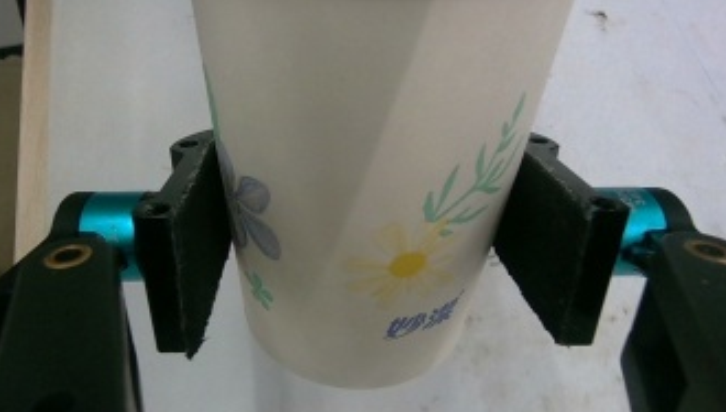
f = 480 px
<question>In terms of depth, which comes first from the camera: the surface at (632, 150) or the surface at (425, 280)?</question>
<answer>The surface at (425, 280)</answer>
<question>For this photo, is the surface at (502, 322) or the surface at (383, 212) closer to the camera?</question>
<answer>The surface at (383, 212)</answer>
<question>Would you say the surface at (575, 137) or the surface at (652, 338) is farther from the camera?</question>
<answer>The surface at (575, 137)</answer>
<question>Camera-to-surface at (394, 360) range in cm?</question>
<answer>9.1 cm</answer>
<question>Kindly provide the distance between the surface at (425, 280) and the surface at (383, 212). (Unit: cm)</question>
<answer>1.8 cm</answer>
